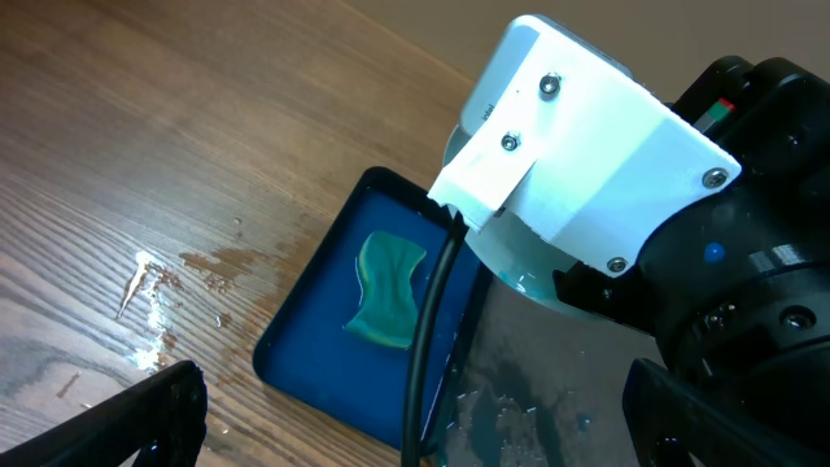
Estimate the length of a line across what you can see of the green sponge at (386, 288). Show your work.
True size ≈ 11.5 cm
Edges: (377, 343), (396, 237)
Size in pixels = √((396 - 377)² + (343 - 237)²) = 108 px
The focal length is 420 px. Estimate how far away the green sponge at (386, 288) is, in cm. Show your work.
Distance = focal length × true size / size in pixels = 420 × 11.5 / 108 = 44.7 cm
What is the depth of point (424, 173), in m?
0.57
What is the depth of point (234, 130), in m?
0.49
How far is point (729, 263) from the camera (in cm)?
10.6
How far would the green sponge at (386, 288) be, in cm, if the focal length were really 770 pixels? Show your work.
Distance = focal length × true size / size in pixels = 770 × 11.5 / 108 = 82.0 cm
